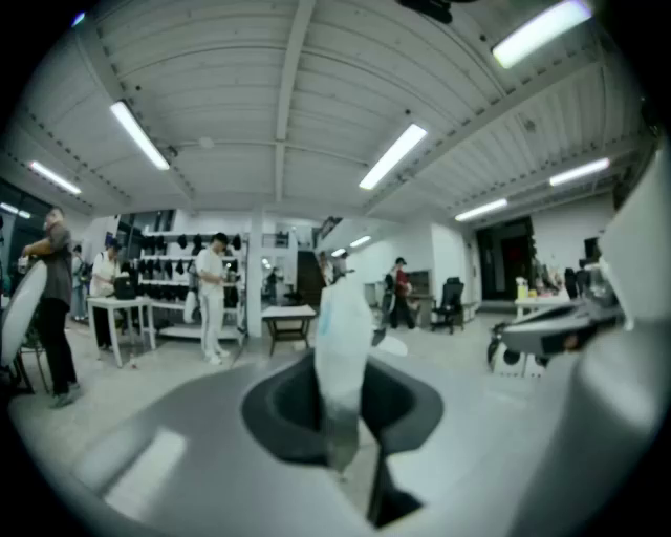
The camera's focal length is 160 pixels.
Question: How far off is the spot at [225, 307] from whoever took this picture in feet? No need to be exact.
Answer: 7

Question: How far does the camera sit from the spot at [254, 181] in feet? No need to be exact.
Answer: 8

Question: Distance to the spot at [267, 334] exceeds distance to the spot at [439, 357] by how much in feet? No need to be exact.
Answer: 3

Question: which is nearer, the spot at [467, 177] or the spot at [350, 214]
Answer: spot at [467, 177]

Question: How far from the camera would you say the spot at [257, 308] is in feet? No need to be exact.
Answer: 9

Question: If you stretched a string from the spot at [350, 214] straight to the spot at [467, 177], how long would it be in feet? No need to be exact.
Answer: 8

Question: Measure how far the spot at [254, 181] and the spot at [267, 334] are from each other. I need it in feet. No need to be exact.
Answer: 9

